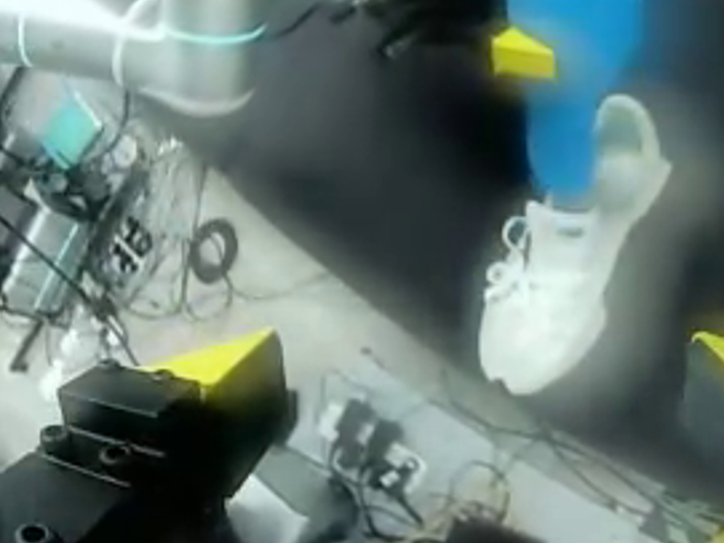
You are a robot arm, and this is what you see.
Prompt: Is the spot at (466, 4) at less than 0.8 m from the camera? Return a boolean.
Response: True

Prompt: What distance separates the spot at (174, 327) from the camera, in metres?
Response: 1.785

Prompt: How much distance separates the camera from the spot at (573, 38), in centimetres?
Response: 28.2

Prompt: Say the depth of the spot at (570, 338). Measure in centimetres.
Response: 48.5

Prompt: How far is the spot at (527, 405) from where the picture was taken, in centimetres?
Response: 53.7

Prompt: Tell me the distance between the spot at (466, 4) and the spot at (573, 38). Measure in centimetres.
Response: 10.1

